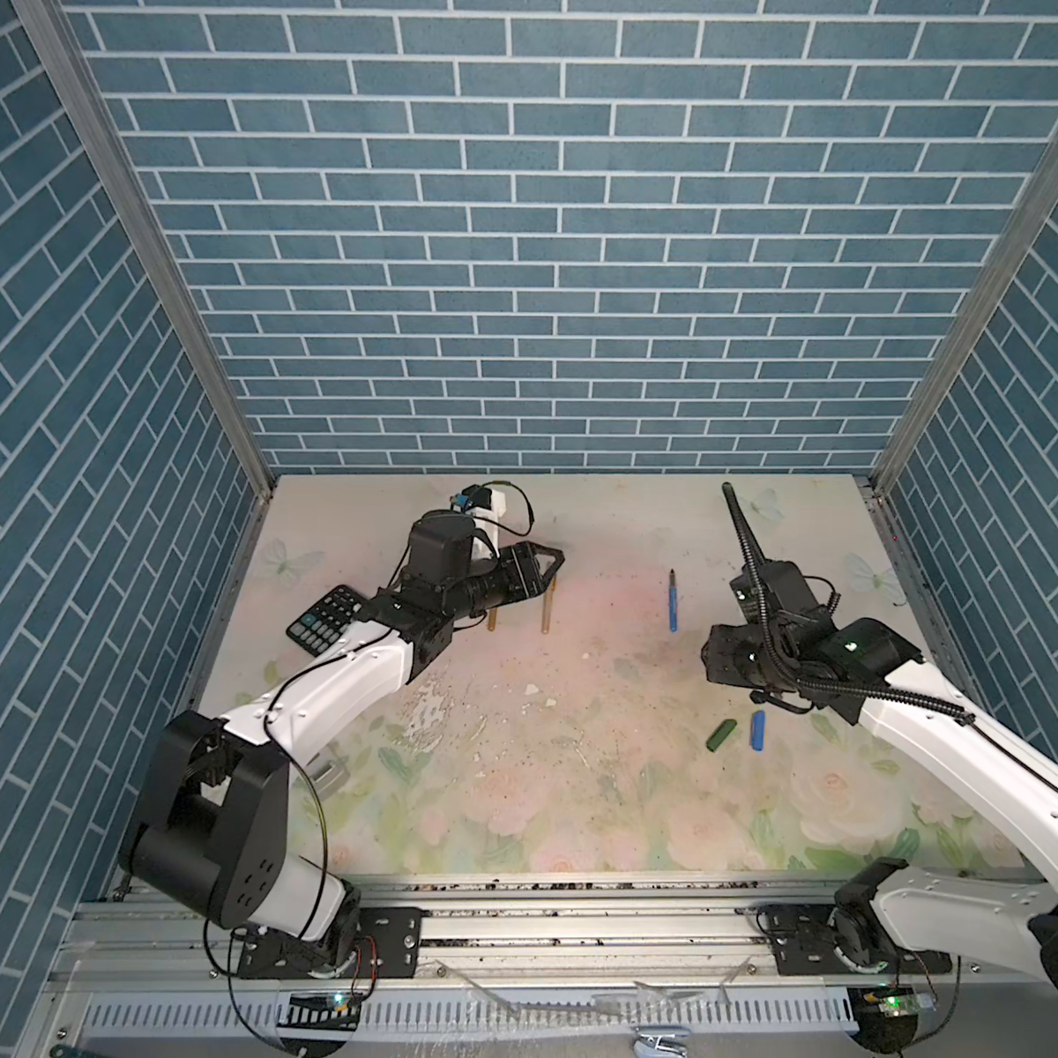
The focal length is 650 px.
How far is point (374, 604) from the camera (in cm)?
64.4
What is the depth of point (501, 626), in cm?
103.0
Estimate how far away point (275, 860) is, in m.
0.47
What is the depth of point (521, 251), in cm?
92.9
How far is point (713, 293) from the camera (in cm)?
97.4
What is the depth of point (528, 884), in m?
0.82
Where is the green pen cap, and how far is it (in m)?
(726, 728), 0.919 m
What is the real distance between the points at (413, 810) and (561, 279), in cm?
77.3
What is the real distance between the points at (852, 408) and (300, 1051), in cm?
120.9
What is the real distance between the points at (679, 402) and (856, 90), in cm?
48.7
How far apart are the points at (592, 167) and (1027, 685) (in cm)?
92.3
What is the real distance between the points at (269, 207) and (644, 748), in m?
0.90
